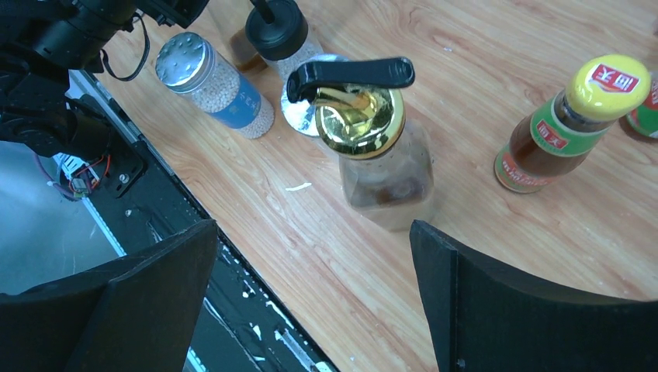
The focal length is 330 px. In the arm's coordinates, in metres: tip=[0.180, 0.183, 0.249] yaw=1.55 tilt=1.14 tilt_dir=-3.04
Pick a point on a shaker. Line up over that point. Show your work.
Shaker: at (195, 71)
Where the gripper would land: (378, 253)
Gap right in the picture ≈ -0.141 m
Gap up in the picture ≈ 0.157 m
Picture right, in the arm's axes = (cos(yaw), sin(yaw)) = (cos(1.55), sin(1.55)) = (0.021, 1.000)
Picture up, in the arm's axes = (-sin(yaw), cos(yaw)) = (-1.000, 0.021)
Move = gap right × picture right + gap up × picture up = -0.141 × (0.021, 1.000) + 0.157 × (-1.000, 0.021) = (-0.160, -0.138) m
Goal = tip + move = (0.180, 0.183) + (-0.160, -0.138) = (0.020, 0.045) m
Distance to move = √((-0.160)² + (-0.138)²) = 0.211 m
Lined up to begin with (within 0.02 m)? 0.211 ≥ 0.02, so no
